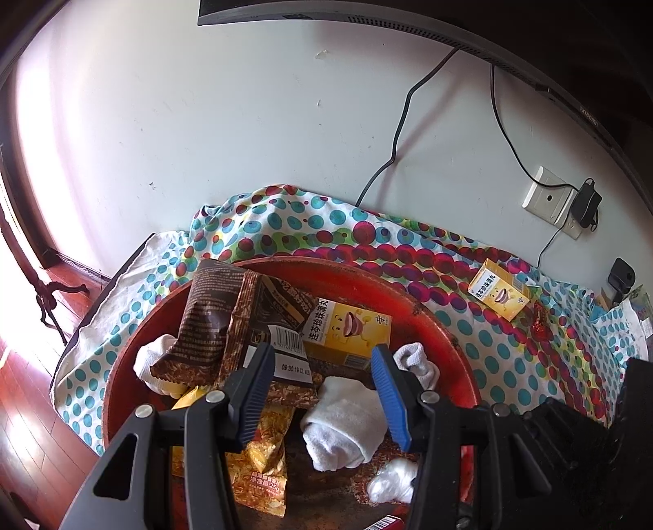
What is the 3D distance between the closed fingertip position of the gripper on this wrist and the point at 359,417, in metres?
0.074

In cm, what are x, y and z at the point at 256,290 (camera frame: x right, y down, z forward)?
(-4.5, 0.6, 17.0)

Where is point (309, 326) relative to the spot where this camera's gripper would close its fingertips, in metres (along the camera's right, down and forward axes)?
(-0.011, 0.006, 0.092)

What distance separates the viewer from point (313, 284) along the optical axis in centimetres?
28.1

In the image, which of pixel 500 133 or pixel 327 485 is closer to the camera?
pixel 327 485

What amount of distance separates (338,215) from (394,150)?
0.133 m

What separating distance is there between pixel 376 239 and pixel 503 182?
0.240 metres

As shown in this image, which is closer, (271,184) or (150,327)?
(150,327)

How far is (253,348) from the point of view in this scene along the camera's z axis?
0.142m

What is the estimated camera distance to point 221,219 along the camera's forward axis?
1.193ft

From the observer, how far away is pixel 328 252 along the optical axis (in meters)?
0.342

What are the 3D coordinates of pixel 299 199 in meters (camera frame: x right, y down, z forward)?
(-0.036, -0.129, 0.385)

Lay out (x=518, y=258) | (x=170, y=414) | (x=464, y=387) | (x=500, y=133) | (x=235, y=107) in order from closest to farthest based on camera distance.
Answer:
(x=170, y=414) → (x=464, y=387) → (x=500, y=133) → (x=235, y=107) → (x=518, y=258)

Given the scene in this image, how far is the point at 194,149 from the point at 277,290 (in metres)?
0.376

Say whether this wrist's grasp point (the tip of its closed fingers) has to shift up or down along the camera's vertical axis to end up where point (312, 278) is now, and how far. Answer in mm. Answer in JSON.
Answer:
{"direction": "up", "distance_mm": 38}

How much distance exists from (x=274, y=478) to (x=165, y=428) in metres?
0.130

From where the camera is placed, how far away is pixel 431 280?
329 mm

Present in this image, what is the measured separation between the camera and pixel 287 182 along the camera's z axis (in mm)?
401

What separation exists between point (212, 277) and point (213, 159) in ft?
1.093

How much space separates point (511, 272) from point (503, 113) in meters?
0.284

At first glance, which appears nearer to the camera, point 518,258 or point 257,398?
point 257,398

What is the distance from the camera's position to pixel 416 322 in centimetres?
24.7

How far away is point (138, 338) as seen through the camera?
0.179m

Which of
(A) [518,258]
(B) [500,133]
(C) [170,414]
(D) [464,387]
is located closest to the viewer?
(C) [170,414]

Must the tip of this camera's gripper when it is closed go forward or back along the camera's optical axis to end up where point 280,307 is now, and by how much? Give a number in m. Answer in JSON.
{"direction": "forward", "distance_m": 0.063}

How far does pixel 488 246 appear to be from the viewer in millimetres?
377

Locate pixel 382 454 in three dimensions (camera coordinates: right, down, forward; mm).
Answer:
(52, 150, 174)
